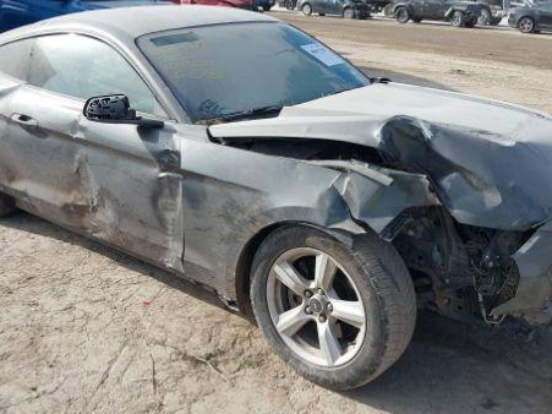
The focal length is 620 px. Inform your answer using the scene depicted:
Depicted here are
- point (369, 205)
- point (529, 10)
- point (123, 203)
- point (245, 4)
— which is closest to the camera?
point (369, 205)

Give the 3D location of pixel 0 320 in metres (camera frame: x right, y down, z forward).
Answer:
(-1.50, 0.62, 3.45)

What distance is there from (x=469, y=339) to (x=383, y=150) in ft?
4.18

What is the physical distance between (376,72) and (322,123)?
9.33m

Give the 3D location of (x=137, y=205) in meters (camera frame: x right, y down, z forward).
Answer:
(-0.75, -0.01, 3.39)

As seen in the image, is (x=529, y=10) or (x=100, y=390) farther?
(x=529, y=10)

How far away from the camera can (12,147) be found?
4084 millimetres

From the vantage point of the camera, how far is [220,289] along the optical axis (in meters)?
3.17

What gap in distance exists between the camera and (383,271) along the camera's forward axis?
2585mm

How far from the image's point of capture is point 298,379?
9.80 ft

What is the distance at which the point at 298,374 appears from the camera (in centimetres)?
299

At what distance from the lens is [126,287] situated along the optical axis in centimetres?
379

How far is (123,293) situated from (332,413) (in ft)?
5.09

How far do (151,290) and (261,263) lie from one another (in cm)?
107

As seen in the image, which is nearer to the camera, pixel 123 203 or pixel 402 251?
pixel 402 251

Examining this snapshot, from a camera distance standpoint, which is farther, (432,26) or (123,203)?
(432,26)

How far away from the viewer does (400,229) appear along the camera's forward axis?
103 inches

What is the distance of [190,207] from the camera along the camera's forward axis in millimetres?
3153

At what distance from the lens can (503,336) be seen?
3.33 meters

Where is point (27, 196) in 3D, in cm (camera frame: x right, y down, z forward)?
(-165, -7, 415)

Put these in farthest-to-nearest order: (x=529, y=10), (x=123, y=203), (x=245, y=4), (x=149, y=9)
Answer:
(x=529, y=10), (x=245, y=4), (x=149, y=9), (x=123, y=203)

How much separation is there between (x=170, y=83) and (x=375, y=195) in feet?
4.62

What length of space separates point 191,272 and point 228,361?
1.65 ft
